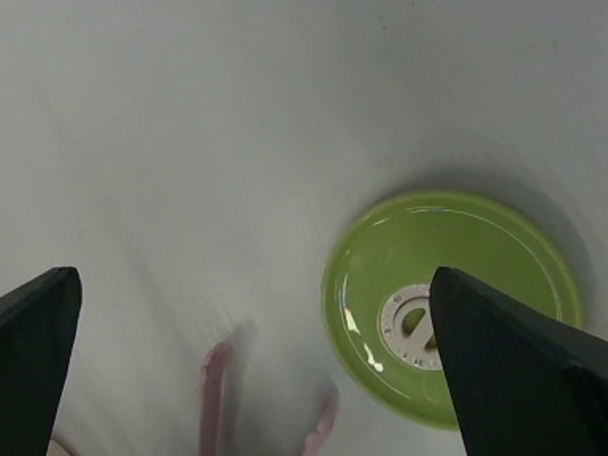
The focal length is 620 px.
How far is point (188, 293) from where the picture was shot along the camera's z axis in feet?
1.165

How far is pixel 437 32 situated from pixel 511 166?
6.6 centimetres

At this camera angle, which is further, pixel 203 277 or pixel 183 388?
pixel 183 388

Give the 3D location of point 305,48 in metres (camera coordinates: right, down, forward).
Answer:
(0.001, -0.085, 0.290)

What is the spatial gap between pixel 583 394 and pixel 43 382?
0.317 feet

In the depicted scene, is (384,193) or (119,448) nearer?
(384,193)

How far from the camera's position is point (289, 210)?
31.7cm

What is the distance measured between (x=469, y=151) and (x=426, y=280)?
2.43 inches

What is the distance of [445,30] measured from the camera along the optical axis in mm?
267

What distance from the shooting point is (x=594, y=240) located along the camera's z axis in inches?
10.56

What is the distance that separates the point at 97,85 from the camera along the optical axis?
34.0 centimetres

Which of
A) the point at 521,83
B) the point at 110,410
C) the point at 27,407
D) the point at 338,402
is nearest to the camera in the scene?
the point at 27,407

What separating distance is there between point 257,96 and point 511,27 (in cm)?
12.0

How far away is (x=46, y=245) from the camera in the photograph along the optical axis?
38.8 centimetres

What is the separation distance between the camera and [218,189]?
0.329m

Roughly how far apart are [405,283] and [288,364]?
0.088 meters

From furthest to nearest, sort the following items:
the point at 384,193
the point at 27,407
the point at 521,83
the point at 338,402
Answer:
the point at 338,402
the point at 384,193
the point at 521,83
the point at 27,407

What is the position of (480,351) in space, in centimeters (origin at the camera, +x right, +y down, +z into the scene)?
(3.3, 2.3, 12.0)

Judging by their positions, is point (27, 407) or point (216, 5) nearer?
point (27, 407)

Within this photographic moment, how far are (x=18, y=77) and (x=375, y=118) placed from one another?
0.728 ft

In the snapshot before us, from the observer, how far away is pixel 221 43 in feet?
1.002

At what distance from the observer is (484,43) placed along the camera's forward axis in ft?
0.861

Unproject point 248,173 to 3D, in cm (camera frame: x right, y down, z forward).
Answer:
(-2.9, -2.8, 32.0)
